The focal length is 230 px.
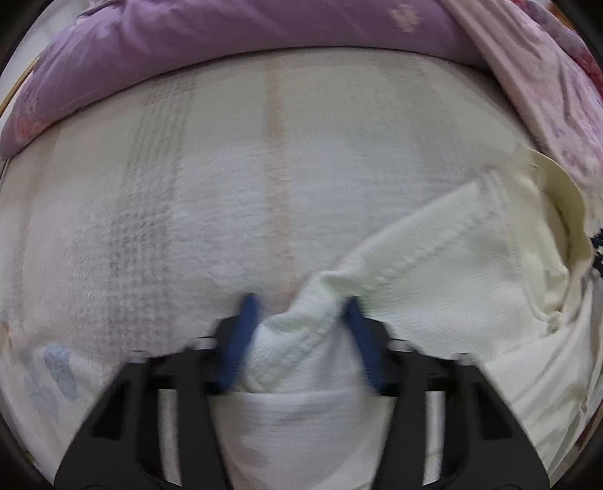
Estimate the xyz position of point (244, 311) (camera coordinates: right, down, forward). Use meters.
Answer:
(-0.022, 0.027, 0.088)

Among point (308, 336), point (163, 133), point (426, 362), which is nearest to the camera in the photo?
point (426, 362)

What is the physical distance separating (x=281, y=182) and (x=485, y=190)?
12.8 cm

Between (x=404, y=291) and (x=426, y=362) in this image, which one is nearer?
(x=426, y=362)

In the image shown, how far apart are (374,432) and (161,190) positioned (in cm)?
16.6

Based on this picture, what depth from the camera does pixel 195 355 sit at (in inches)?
2.59

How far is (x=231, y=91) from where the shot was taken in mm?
126

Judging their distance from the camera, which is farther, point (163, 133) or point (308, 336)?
point (163, 133)

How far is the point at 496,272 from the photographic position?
99 mm

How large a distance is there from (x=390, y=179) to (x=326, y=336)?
0.272ft

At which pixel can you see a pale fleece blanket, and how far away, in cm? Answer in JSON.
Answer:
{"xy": [188, 188], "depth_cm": 10.8}

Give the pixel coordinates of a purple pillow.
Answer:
(226, 45)

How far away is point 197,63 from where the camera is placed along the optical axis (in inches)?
5.44

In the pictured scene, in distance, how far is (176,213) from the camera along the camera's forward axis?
105mm

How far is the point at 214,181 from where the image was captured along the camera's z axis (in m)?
0.109

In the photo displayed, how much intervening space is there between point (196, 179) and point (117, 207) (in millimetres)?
58

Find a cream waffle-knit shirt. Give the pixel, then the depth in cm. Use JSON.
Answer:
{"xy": [471, 271], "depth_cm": 10.1}

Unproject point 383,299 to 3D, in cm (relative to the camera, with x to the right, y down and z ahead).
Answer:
(3.8, 2.6, 10.1)

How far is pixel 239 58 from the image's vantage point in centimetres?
13.7

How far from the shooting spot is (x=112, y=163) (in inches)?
4.54
